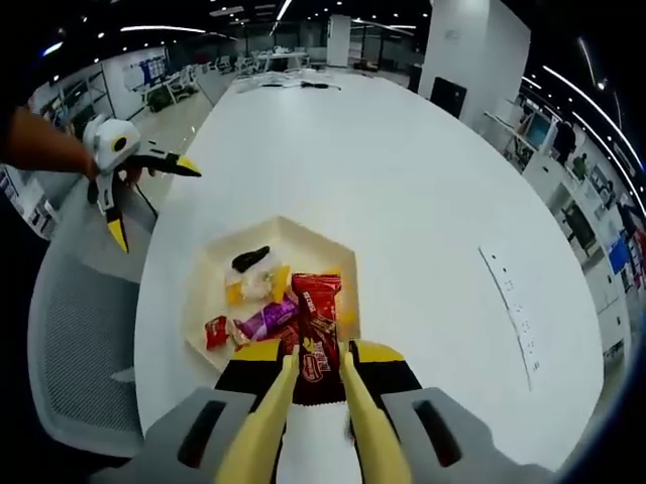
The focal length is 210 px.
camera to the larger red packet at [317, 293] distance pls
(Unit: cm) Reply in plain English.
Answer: The larger red packet at [317, 293] appears at a camera distance of 15.1 centimetres.
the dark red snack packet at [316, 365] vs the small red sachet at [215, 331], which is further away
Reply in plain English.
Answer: Between the dark red snack packet at [316, 365] and the small red sachet at [215, 331], the more distant from the lens is the small red sachet.
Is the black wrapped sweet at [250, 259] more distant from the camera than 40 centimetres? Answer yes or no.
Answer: no
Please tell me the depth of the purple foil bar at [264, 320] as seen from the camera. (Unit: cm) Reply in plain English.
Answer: The purple foil bar at [264, 320] has a depth from the camera of 21.3 centimetres.
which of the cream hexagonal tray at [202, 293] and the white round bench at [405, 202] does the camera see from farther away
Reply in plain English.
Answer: Of the cream hexagonal tray at [202, 293] and the white round bench at [405, 202], the one farther from the camera is the white round bench.
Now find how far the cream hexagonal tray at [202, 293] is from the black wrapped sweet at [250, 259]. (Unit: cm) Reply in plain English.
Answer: The estimated distance from the cream hexagonal tray at [202, 293] to the black wrapped sweet at [250, 259] is 7.7 centimetres.
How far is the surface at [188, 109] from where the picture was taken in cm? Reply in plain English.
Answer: In camera coordinates, the surface at [188, 109] has a depth of 309.4 centimetres.
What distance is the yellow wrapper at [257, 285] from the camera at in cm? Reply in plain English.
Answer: The distance from the camera to the yellow wrapper at [257, 285] is 23.3 centimetres.
